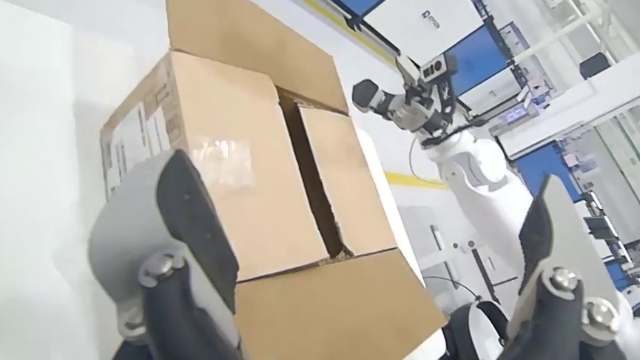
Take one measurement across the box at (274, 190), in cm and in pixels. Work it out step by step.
True span: about 40.5 cm
Edge pixels: (162, 58), (411, 350)
Span in pixels = sqrt((411 - 162)^2 + (350 - 58)^2) = 384 px
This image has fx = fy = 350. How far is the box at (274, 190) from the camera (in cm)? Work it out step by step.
Distance from the camera = focal length * true span / span in pixels = 350 * 40.5 / 384 = 36.9 cm
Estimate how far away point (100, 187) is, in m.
0.385
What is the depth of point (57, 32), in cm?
42.0
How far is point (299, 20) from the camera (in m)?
2.667
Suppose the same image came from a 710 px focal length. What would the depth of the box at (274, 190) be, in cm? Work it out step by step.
Distance from the camera = focal length * true span / span in pixels = 710 * 40.5 / 384 = 74.9 cm
